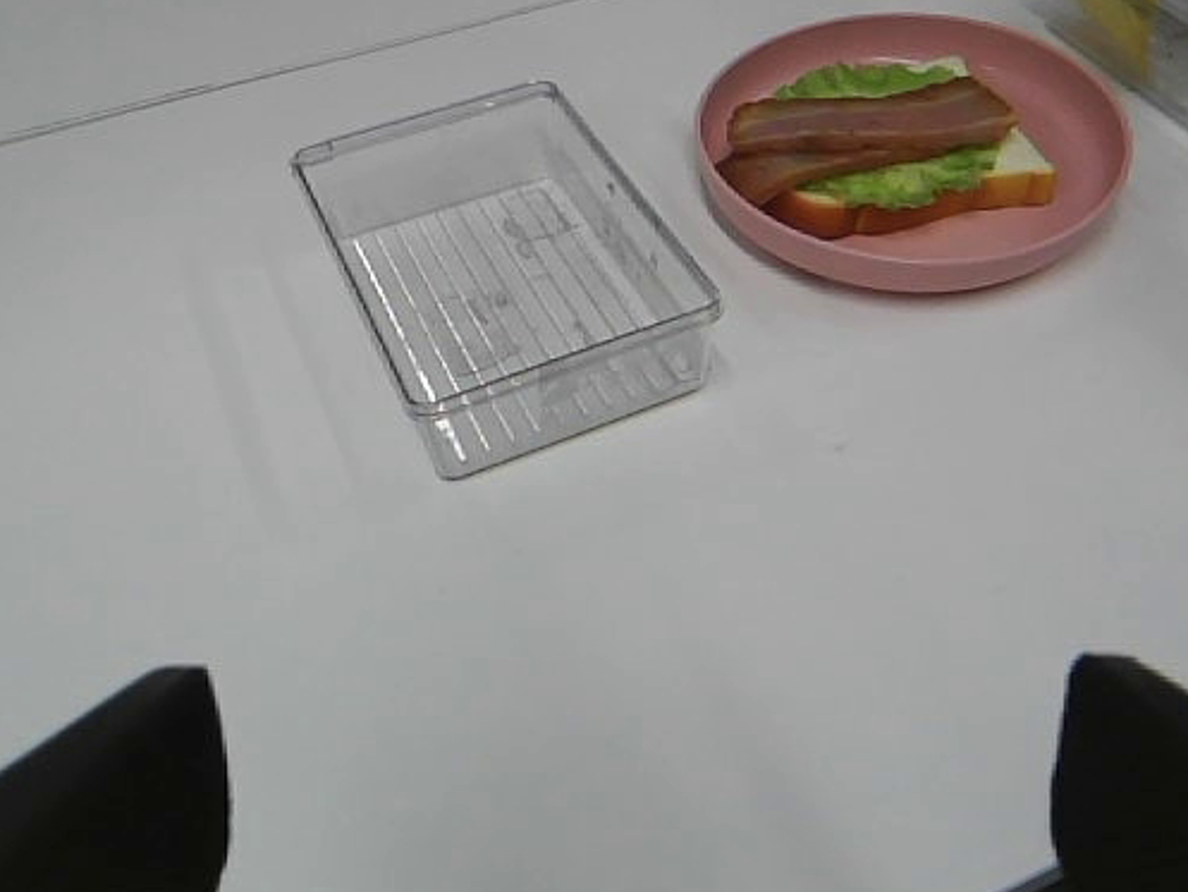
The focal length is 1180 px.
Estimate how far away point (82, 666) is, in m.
0.43
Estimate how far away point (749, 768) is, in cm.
38.9
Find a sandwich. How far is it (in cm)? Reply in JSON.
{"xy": [864, 149], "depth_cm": 56.0}
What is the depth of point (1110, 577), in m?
0.43
